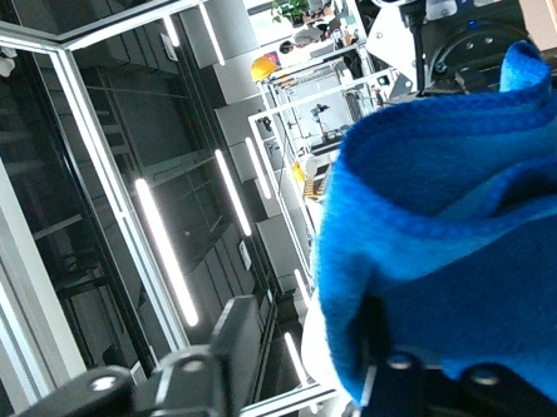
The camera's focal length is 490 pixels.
Current distance from fingertips to the cloth at <533, 253>? 77 millimetres
